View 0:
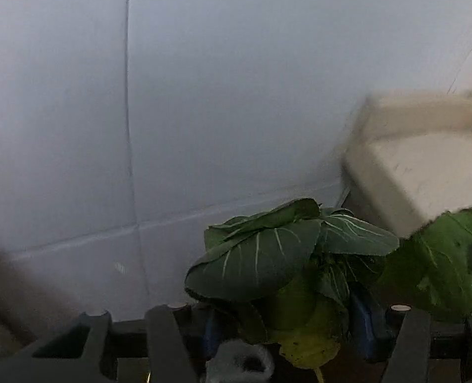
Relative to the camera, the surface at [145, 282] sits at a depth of 37.6 cm.
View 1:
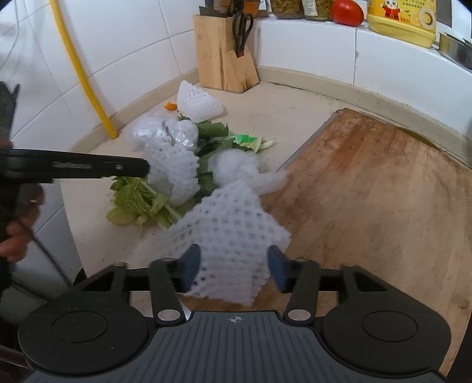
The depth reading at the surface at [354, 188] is 22.6 cm.
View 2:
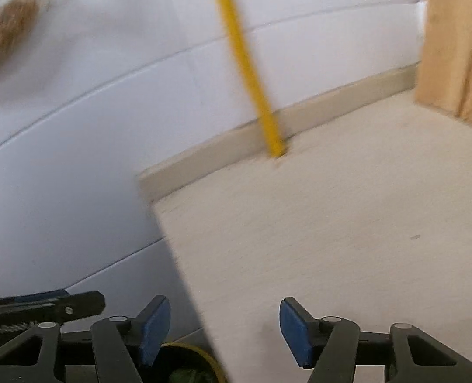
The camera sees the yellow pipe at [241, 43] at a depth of 38.3 cm.
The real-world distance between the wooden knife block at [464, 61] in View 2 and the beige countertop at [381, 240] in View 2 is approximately 31.3 cm.
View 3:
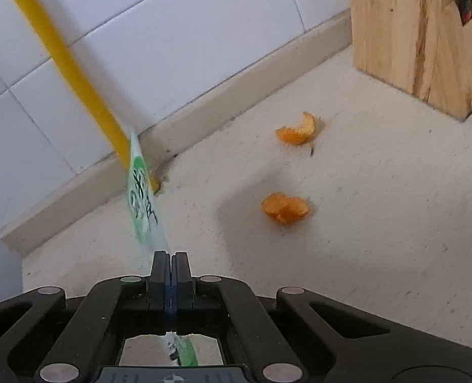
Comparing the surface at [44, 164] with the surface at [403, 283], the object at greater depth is the surface at [44, 164].
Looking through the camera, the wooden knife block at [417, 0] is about 26.1 cm away.
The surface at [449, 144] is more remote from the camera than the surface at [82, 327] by 23.1 cm.
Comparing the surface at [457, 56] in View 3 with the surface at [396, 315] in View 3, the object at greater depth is the surface at [457, 56] in View 3.
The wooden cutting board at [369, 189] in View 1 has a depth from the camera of 22.1 cm.
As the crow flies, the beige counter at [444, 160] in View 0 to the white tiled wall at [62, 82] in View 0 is 32.4 cm.
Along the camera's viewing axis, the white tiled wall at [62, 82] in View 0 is 18.4 cm out.
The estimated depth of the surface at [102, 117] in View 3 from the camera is 34.4 cm.
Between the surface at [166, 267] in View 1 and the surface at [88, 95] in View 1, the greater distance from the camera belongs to the surface at [88, 95] in View 1.
